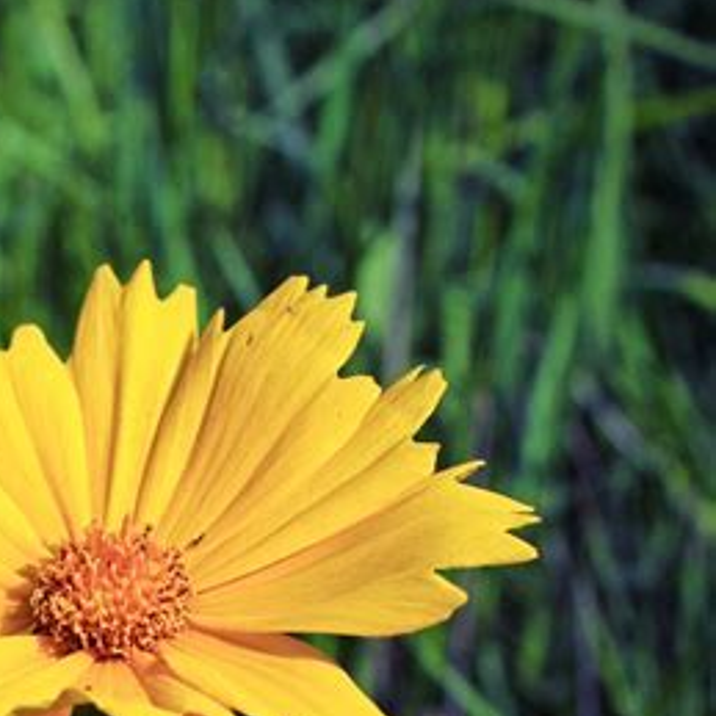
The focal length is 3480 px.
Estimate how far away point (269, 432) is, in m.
0.240
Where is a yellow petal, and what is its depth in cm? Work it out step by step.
Pixel: (380, 565)
Opposite edges: (194, 623), (534, 512)
Apparent span = √((534 - 194)² + (623 - 512)²) = 358 px
True span ≈ 2.3 cm
Distance from the camera = focal length · true span / apparent span = 3480 · 2.3 / 358 = 22.4 cm
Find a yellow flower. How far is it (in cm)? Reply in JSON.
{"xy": [89, 562], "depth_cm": 24.1}
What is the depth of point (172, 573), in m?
0.245
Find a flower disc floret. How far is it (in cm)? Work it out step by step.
Pixel: (111, 592)
Opposite edges: (29, 606), (189, 584)
Apparent span = √((189 - 29)² + (606 - 584)²) = 162 px
True span ≈ 1.1 cm
Distance from the camera = focal length · true span / apparent span = 3480 · 1.1 / 162 = 23.6 cm
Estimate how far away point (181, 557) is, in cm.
24.5
